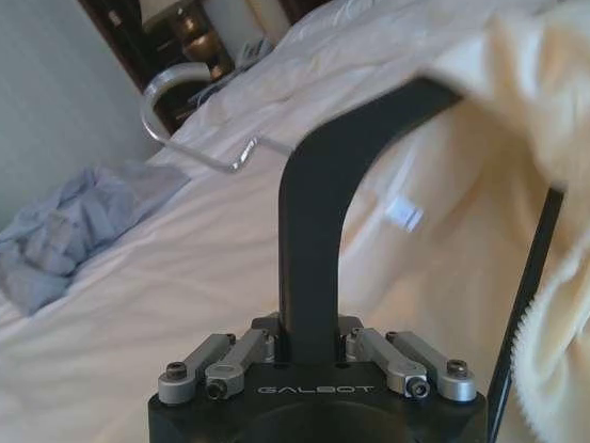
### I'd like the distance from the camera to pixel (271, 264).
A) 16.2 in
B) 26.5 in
A) 16.2 in

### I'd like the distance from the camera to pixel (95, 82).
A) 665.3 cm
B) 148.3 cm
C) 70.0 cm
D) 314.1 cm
D) 314.1 cm

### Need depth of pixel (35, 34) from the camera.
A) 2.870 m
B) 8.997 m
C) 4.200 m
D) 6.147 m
A) 2.870 m

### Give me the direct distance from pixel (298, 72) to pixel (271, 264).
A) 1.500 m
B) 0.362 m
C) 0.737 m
C) 0.737 m

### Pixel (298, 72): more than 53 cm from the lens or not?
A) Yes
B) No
A) Yes

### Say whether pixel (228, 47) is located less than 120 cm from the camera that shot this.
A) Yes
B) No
B) No

